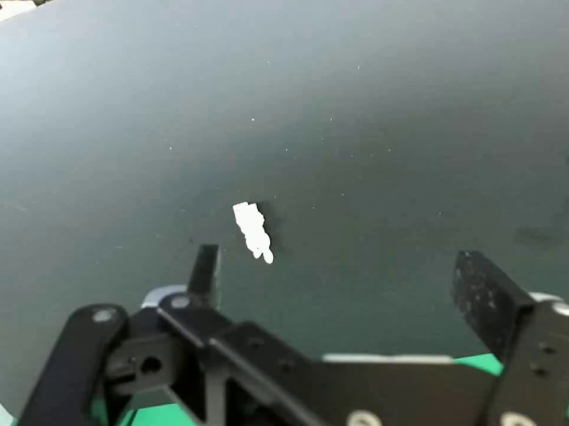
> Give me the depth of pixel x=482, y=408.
Looks like 7.9 cm.
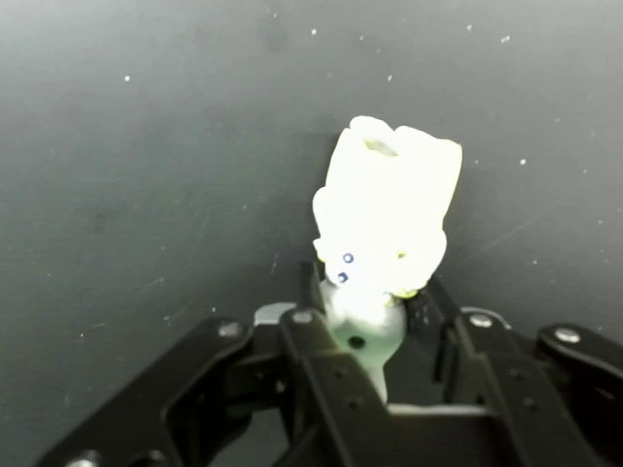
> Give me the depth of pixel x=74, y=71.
Looks like 17.3 cm.
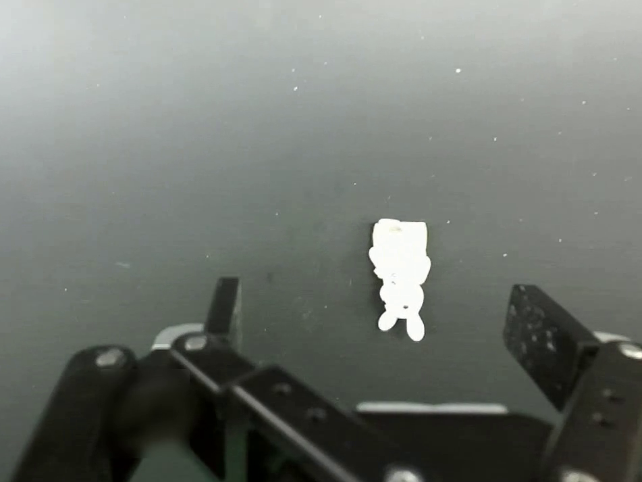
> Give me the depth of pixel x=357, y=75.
Looks like 37.7 cm.
